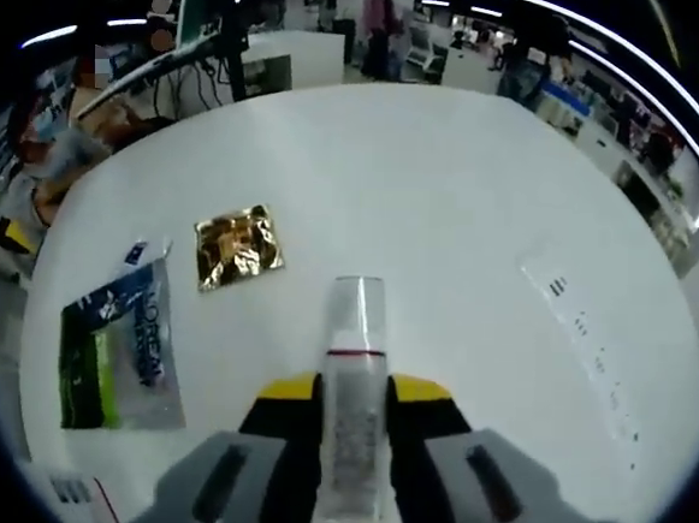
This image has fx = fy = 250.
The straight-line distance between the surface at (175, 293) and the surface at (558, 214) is 38 cm.
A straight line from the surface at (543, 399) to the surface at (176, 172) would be 39 cm long.
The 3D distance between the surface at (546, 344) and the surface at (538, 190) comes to 21 cm.
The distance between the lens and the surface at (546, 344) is 13 cm.
